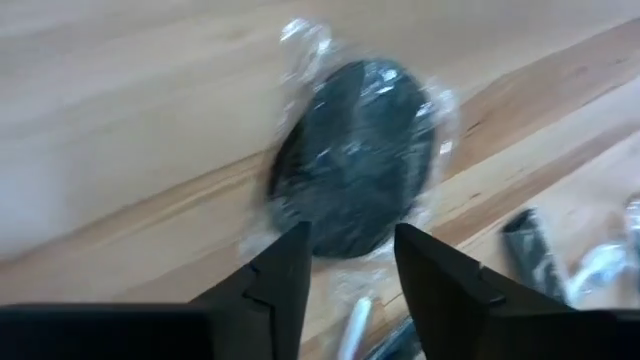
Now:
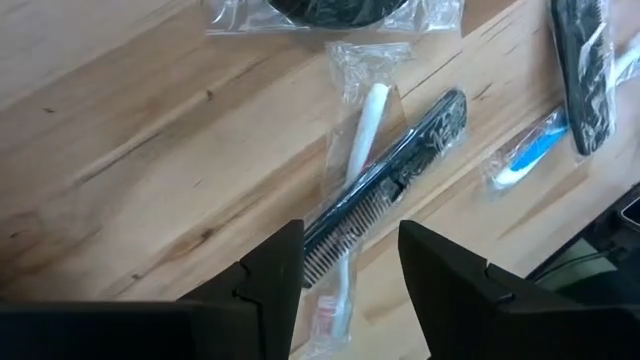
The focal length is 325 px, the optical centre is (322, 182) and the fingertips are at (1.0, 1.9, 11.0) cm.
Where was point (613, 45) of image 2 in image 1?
[564, 265]
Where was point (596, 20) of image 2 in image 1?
[543, 254]
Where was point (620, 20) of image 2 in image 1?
[565, 247]
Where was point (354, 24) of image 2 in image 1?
[345, 257]
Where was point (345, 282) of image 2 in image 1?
out of view
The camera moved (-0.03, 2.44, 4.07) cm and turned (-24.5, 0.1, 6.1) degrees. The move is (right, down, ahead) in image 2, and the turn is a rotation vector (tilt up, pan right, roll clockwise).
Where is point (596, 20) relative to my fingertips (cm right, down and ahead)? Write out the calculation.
In image 1: (543, 254)
Lens distortion: small
With the camera's turn undone = (543, 254) rotated by (24.5, -0.1, -6.1) degrees = (544, 89)
Disparity in y = 89 − 20 = 69 px
Pixels from centre = 89 − 182 = -93 px
Depth = (focal length × move down − pixels from centre × move ahead) / disparity = (325 × 2.44 − (-93) × 4.07) / 69 = (793 − (-378.51)) / 69 = 1171.51 / 69 = 17.0 cm
Right of the camera ≈ 14.5 cm
Down from the camera ≈ -8.6 cm
Offset = (right, down, depth) − fingertips = (14.5, -8.6, 17.0) − (1.0, 1.9, 11.0) = (13.5, -10.5, 6.0) cm
Between the fingers? no
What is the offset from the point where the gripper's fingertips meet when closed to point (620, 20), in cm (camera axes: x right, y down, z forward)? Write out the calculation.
In image 1: (565, 247)
Lens distortion: small
With the camera's turn undone = (565, 247) rotated by (24.5, -0.1, -6.1) degrees = (568, 79)
Disparity in y = 79 − 20 = 59 px
Pixels from centre = 79 − 182 = -103 px
Depth = (focal length × move down − pixels from centre × move ahead) / disparity = (325 × 2.44 − (-103) × 4.07) / 59 = (793 − (-419.21)) / 59 = 1212.21 / 59 = 20.5 cm
Right of the camera ≈ 19.0 cm
Down from the camera ≈ -10.3 cm
Offset = (right, down, depth) − fingertips = (19.0, -10.3, 20.5) − (1.0, 1.9, 11.0) = (18.0, -12.2, 9.5) cm
Between the fingers? no
